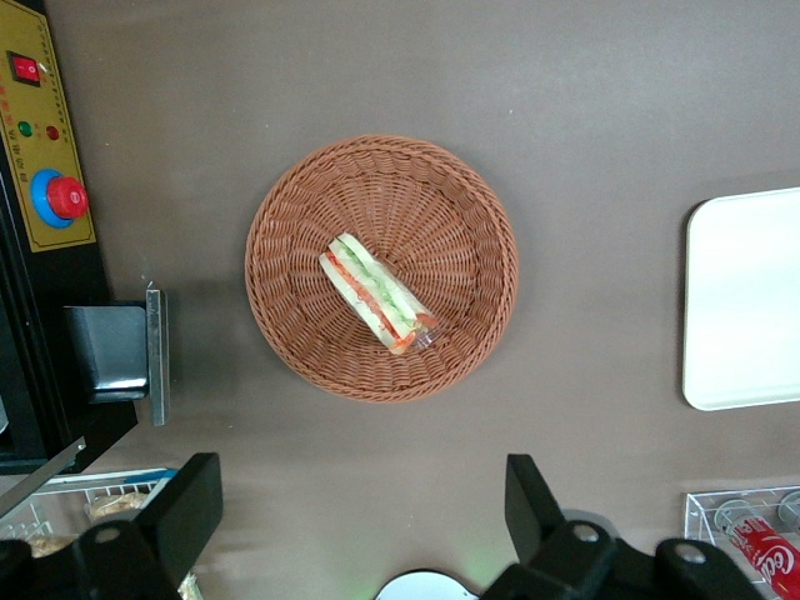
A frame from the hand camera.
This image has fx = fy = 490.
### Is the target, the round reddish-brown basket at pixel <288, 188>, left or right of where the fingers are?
Left

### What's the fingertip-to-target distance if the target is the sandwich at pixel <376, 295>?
333mm

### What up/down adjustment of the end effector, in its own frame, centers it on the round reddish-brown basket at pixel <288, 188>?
Up by 117mm

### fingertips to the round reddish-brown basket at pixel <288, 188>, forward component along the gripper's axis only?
363mm

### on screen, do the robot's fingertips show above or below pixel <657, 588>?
Above

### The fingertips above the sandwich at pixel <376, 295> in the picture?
No

